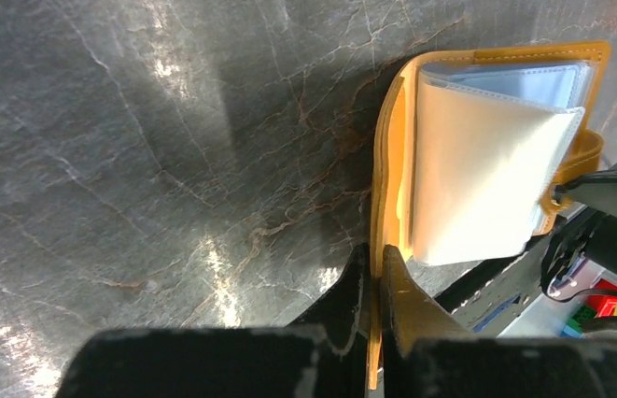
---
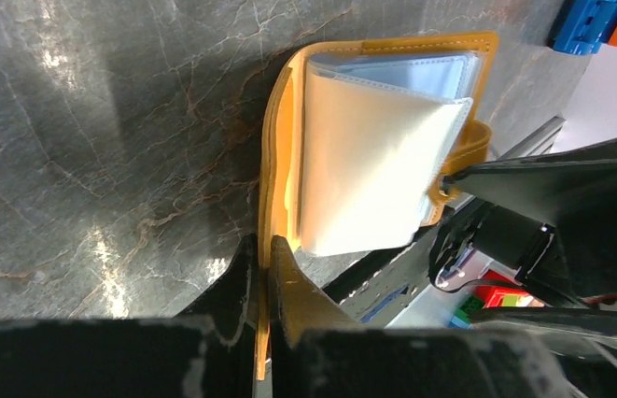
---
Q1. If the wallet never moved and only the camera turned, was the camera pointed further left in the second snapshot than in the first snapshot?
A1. No.

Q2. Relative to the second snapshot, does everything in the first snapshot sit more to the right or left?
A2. Right.

